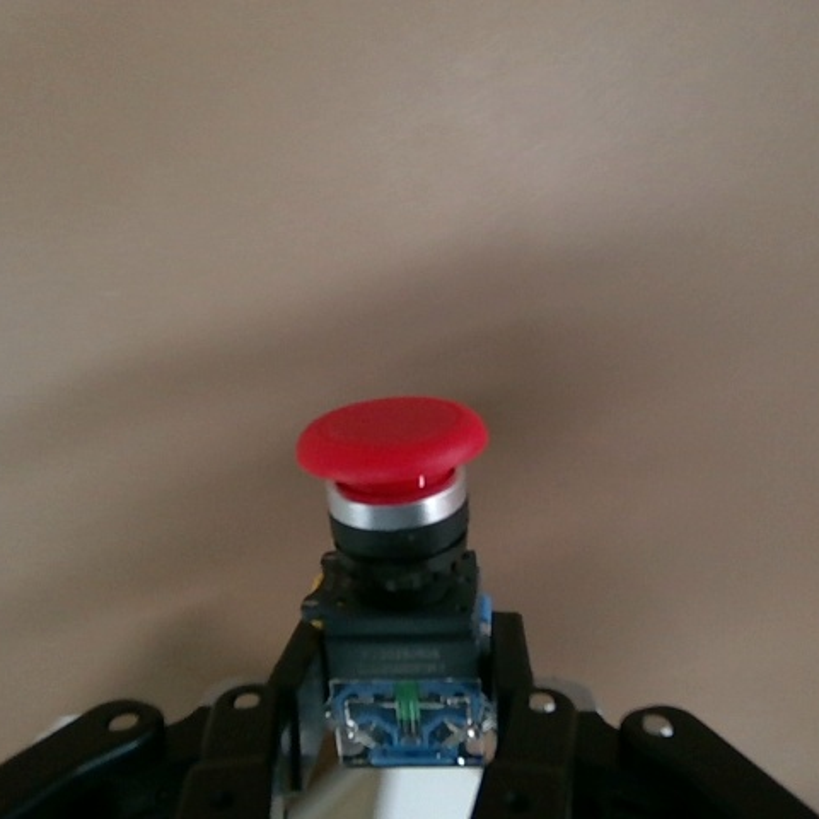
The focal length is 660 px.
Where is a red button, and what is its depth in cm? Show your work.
Pixel: (389, 451)
Opposite edges: (297, 449), (482, 449)
Size in pixels = 482 − 297 = 185 px
True size ≈ 3.7 cm
Distance from the camera = focal length × true size ÷ size in pixels = 660 × 3.7 ÷ 185 = 13.2 cm
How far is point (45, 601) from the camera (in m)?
0.452
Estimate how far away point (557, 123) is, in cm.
35.3
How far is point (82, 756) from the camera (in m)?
0.102
